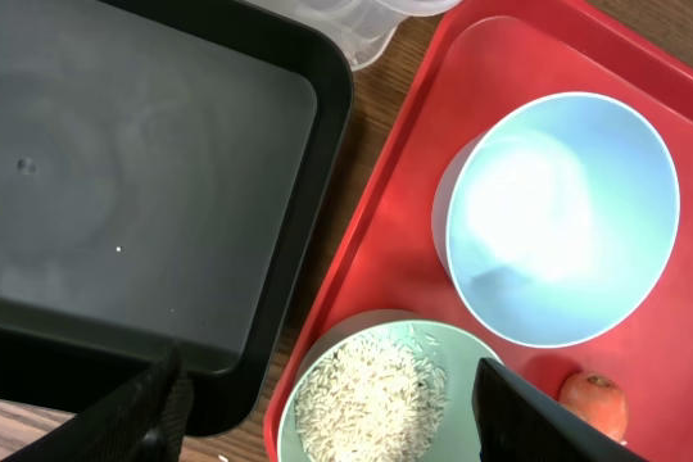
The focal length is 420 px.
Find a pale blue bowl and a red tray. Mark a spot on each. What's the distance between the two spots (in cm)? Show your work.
Pale blue bowl: pixel (555, 220), depth ≈ 24.1 cm
Red tray: pixel (517, 50), depth ≈ 22.3 cm
Difference in the image plane ≈ 9.5 cm
Depth difference = 24.1 - 22.3 = 1.8 cm
Total distance = sqrt(difference in the image plane^2 + depth difference^2) = sqrt(9.5^2 + 1.8^2) = 9.7 cm
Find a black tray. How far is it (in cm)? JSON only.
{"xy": [132, 119], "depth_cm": 20.2}
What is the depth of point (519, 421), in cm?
7.4
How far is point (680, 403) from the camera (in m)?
0.282
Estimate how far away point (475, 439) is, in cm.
23.6
